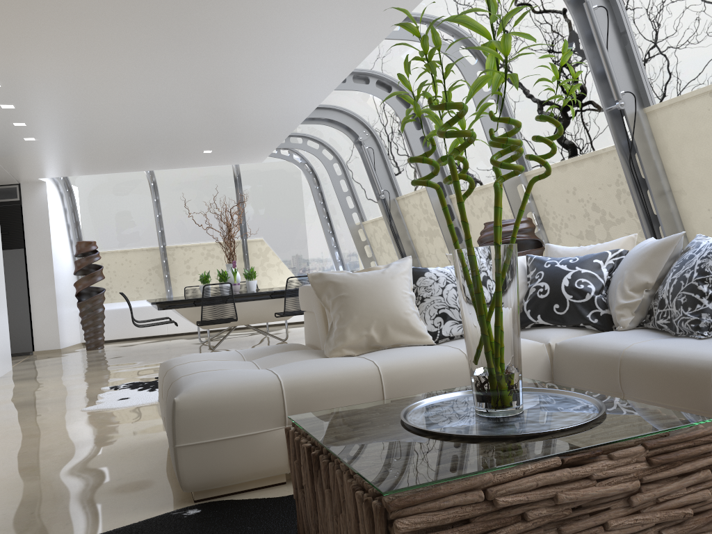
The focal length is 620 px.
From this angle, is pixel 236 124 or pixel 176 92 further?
pixel 236 124

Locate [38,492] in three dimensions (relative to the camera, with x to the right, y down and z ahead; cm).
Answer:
(-149, 106, 290)

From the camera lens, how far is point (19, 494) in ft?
9.49

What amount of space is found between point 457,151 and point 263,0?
3125 mm

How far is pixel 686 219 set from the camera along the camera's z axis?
15.2 feet

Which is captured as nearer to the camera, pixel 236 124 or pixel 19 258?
pixel 236 124

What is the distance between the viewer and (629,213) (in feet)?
16.7

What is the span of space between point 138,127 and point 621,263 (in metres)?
6.13

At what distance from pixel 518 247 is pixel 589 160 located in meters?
0.96

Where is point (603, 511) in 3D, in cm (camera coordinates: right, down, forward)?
(61, 60, 152)

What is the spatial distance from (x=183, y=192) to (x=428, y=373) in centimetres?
966

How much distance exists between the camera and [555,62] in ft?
17.4

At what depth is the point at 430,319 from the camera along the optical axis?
11.0 ft

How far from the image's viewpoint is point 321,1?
14.9 ft

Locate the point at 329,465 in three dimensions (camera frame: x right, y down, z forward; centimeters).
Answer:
(-7, 54, 168)

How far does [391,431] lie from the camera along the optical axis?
1.81 metres

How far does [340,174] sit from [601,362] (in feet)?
27.3

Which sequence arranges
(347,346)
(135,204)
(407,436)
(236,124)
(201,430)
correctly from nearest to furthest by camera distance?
(407,436) < (201,430) < (347,346) < (236,124) < (135,204)

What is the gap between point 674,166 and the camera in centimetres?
455

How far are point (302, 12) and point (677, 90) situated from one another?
110 inches

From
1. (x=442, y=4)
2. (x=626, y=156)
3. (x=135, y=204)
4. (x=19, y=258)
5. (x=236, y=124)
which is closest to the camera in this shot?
(x=626, y=156)

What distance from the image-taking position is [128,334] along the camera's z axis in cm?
1150
